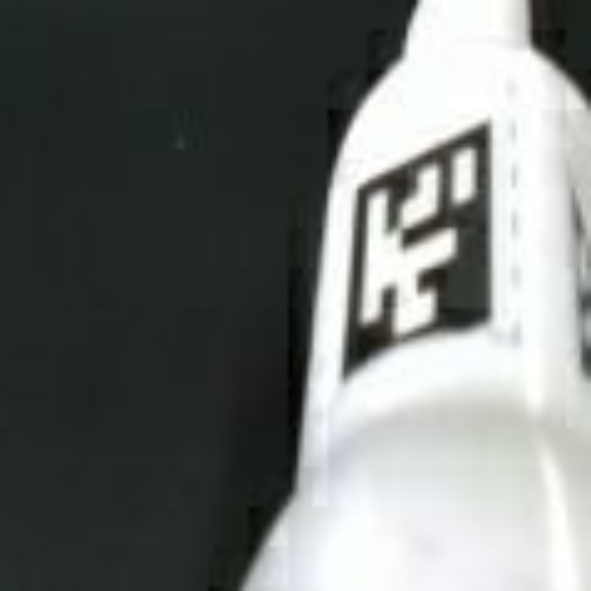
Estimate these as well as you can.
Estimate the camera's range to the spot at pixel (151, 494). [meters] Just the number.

0.138

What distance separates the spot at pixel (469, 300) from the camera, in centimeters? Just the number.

8.4

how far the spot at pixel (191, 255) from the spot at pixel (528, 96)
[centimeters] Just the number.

7.6

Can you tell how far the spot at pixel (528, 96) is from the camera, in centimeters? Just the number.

9.6

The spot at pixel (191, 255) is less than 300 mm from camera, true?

Yes.

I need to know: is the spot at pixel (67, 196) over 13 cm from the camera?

Yes.

